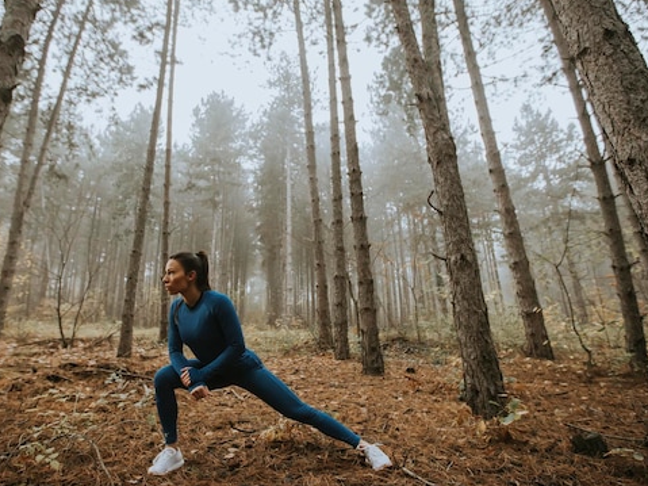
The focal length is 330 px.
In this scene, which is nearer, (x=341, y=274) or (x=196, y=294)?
(x=196, y=294)

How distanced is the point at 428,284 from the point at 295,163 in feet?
35.8

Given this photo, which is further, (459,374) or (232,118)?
(232,118)

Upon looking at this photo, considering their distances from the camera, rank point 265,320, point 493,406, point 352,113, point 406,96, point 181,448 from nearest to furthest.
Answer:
point 181,448, point 493,406, point 352,113, point 406,96, point 265,320

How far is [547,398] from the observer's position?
175 inches

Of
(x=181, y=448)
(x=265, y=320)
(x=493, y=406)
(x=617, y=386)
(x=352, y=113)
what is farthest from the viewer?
(x=265, y=320)

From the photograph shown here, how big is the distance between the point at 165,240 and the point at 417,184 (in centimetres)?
1407

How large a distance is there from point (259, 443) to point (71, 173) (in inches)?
911

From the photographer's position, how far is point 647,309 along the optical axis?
11746mm

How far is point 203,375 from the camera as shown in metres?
2.43

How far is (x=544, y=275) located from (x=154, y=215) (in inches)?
765

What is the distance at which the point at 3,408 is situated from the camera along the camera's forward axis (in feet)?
10.3

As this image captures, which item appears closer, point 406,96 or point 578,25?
point 578,25

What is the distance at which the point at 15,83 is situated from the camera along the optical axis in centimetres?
352

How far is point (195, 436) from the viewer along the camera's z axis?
10.0 feet

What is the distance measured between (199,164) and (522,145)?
22148 mm

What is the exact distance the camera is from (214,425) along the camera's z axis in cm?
331

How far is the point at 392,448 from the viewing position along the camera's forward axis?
9.46 ft

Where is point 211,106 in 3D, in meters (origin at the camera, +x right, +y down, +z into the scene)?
(-8.16, -9.82, 22.40)

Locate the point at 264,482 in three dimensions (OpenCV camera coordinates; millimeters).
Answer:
(-434, 1651, 2327)

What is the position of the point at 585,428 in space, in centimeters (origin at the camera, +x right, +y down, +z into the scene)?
(236, 169, 342)

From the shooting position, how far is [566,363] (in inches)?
253

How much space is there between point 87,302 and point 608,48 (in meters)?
22.3
